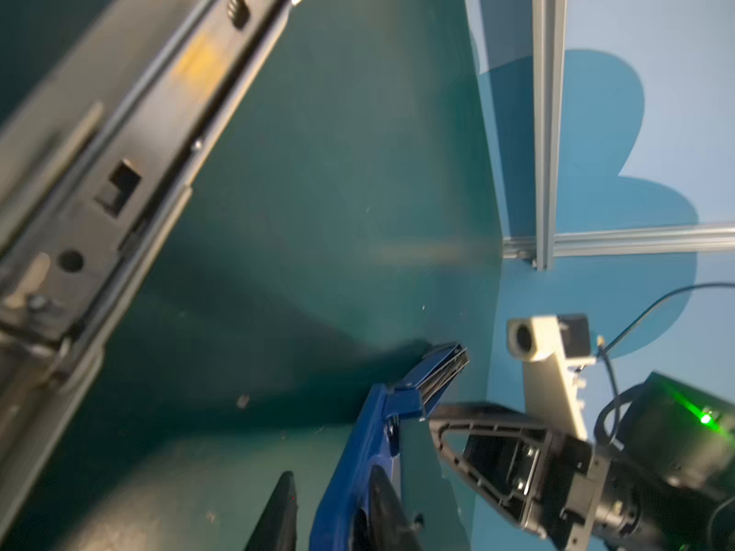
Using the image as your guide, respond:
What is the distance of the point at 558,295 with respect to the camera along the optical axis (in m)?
0.69

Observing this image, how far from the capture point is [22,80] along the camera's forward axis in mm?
61

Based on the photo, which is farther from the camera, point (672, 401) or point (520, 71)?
point (520, 71)

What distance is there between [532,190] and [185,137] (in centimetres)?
65.8

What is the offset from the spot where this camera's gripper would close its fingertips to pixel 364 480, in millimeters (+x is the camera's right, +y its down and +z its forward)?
(11, 3, 7)

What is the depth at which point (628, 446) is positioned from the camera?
0.754ft

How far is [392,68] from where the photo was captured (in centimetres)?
22.1

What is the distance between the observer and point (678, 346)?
0.59 metres

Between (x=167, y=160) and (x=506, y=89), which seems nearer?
(x=167, y=160)

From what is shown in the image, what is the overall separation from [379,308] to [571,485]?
14.9 cm

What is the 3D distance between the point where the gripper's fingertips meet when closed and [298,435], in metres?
0.05

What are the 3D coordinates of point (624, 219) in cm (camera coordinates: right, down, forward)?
(48.0, -9.4, 66.1)

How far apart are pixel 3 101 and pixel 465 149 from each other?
404 mm

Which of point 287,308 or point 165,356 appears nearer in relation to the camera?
point 165,356

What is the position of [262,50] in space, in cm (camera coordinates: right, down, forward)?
(-2.9, -5.6, 8.6)

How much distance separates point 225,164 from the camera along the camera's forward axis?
0.10m

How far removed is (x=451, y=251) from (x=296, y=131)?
25.8cm

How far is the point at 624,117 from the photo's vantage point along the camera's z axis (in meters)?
0.50

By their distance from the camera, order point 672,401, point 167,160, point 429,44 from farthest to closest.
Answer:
1. point 429,44
2. point 672,401
3. point 167,160

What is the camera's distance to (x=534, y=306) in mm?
696

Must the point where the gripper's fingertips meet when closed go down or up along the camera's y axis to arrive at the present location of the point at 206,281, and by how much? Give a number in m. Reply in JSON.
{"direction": "up", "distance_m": 0.057}

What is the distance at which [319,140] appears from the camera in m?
0.15

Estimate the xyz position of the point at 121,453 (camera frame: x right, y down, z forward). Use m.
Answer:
(-0.067, 0.045, 0.073)

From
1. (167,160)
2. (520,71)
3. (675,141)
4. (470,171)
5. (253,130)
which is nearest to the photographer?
(167,160)

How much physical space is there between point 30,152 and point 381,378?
195 millimetres

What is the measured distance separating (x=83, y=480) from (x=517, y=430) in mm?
221

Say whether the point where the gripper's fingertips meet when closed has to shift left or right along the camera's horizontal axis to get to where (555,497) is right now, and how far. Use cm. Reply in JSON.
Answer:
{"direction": "right", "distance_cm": 12.5}
